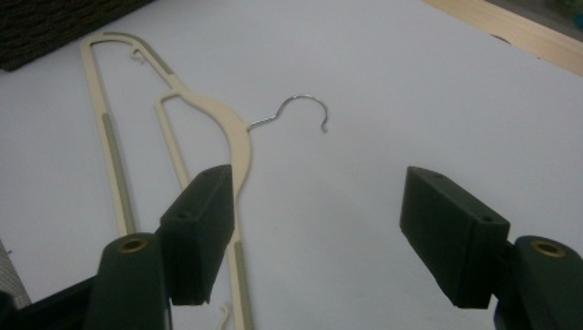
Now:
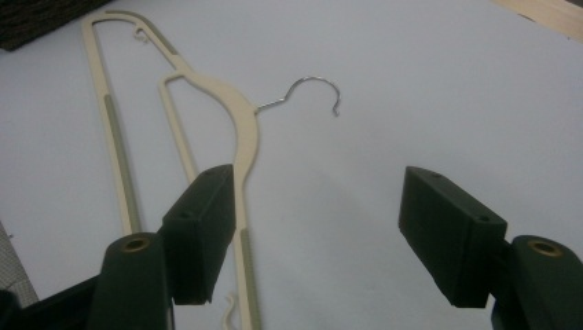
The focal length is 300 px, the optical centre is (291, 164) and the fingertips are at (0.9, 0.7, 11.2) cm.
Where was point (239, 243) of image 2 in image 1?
[233, 255]
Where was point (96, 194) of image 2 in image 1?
[94, 208]
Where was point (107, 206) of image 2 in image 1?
[105, 219]
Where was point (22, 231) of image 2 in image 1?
[20, 245]
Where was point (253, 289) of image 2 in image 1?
[247, 299]
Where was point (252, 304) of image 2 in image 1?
[246, 314]
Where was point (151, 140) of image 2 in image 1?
[148, 156]
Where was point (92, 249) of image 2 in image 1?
[89, 261]
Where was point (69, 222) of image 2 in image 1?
[66, 235]
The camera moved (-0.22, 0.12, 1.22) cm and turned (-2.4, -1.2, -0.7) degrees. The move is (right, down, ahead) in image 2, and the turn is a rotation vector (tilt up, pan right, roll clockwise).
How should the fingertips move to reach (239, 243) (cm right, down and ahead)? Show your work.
In image 1: (233, 255)
Lens distortion: small
Corrected for the turn = (233, 255) rotated by (2.4, 1.2, 0.7) degrees = (239, 240)
Parallax in y = 240 − 243 = -3 px, too small to triangulate
Depth ≈ 21.1 cm
Right of the camera = (x − centre x) × depth ÷ focal length = (239 − 291) × 21.1 ÷ 300 = -3.7 cm
Down from the camera = (y − centre y) × depth ÷ focal length = (243 − 164) × 21.1 ÷ 300 = 5.6 cm
Offset = (right, down, depth) − fingertips = (-3.7, 5.6, 21.1) − (0.9, 0.7, 11.2) = (-4.6, 4.9, 9.9) cm
Between the fingers? no
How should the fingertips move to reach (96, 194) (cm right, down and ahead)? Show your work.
In image 1: (94, 208)
Lens distortion: small
Corrected for the turn = (94, 208) rotated by (2.4, 1.2, 0.7) degrees = (103, 192)
Parallax in x = 103 − 96 = 7 px, too small to triangulate
Depth ≈ 23.7 cm
Right of the camera = (x − centre x) × depth ÷ focal length = (96 − 291) × 23.7 ÷ 300 = -15.4 cm
Down from the camera = (y − centre y) × depth ÷ focal length = (194 − 164) × 23.7 ÷ 300 = 2.4 cm
Offset = (right, down, depth) − fingertips = (-15.4, 2.4, 23.7) − (0.9, 0.7, 11.2) = (-16.3, 1.7, 12.5) cm
Between the fingers? no
